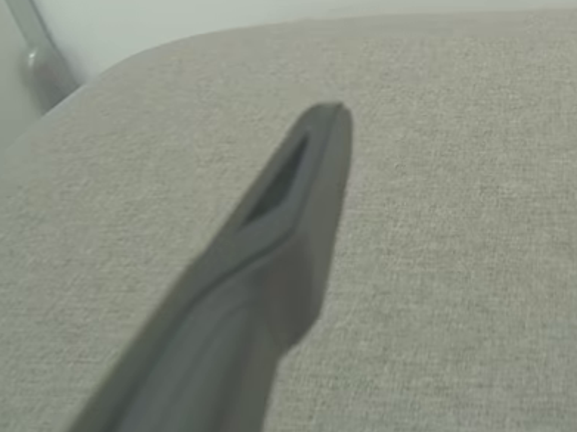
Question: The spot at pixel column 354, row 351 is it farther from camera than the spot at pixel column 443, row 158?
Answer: No.

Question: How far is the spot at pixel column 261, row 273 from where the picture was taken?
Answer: Roughly 83mm.

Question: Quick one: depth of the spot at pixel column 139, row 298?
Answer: Roughly 317mm.

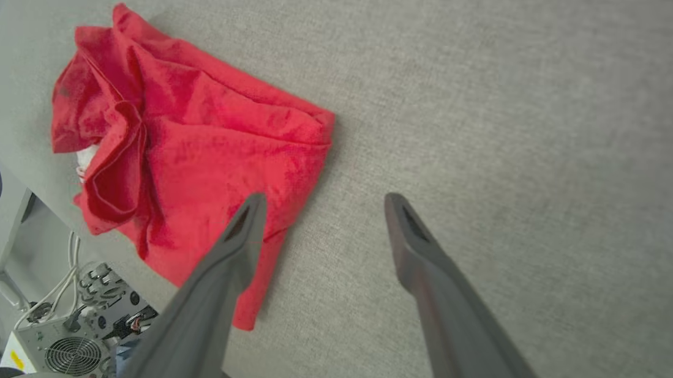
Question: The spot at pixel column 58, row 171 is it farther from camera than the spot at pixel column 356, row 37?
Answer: Yes.

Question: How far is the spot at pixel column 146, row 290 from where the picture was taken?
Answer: Roughly 246mm.

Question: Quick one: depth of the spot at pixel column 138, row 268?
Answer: Roughly 250mm.

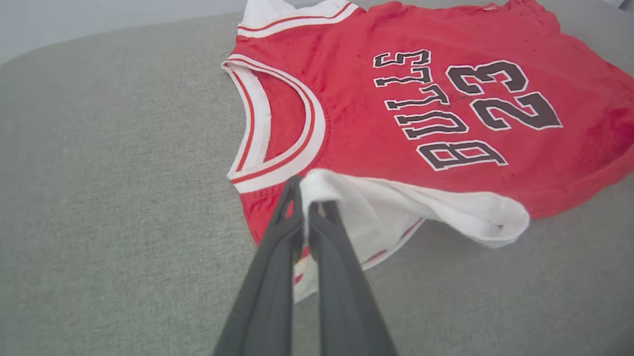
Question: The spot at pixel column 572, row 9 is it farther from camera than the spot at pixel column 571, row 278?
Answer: Yes.

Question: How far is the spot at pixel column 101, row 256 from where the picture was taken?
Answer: Roughly 176mm.

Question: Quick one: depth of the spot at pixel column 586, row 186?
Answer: Roughly 209mm.

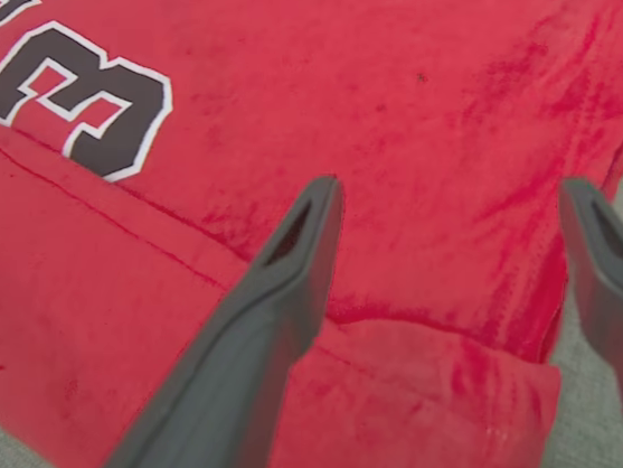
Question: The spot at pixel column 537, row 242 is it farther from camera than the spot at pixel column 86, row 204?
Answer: No.

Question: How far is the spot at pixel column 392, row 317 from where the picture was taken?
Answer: Roughly 162mm.

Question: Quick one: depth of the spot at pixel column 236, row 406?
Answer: Roughly 72mm.

